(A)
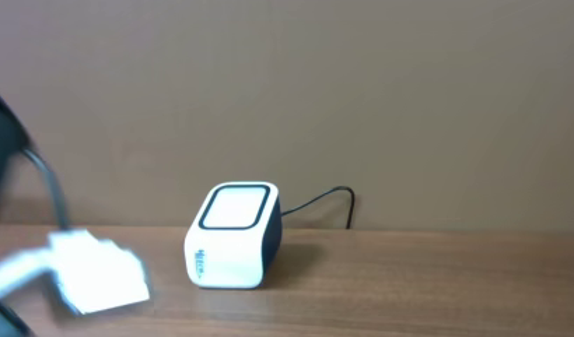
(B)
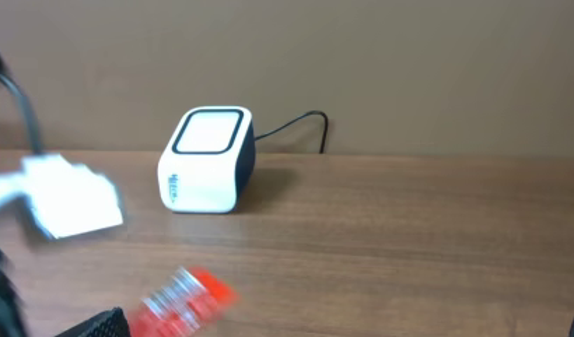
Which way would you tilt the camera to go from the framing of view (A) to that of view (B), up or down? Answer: down
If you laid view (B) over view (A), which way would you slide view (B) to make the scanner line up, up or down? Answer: down
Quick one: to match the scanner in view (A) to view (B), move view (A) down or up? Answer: up
